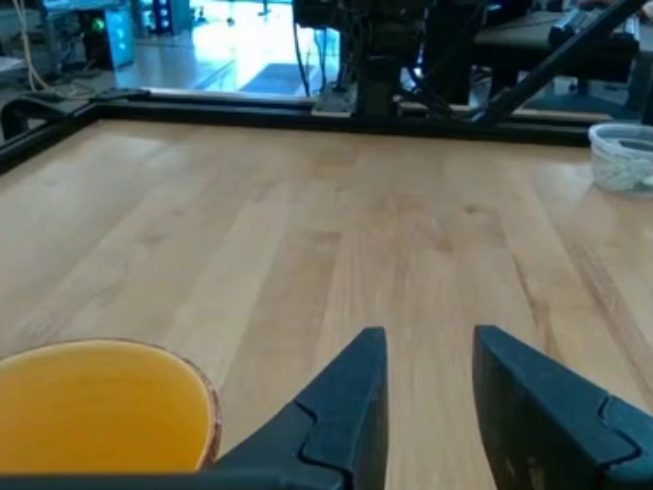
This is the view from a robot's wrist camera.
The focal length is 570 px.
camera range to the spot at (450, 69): 104.5 centimetres.
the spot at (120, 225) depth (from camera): 49.2 centimetres.
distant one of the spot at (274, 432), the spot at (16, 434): The spot at (16, 434).
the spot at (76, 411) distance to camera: 18.2 centimetres.
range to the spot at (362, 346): 9.5 centimetres.
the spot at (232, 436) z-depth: 28.6 centimetres.
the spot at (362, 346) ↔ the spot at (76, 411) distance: 12.5 centimetres.
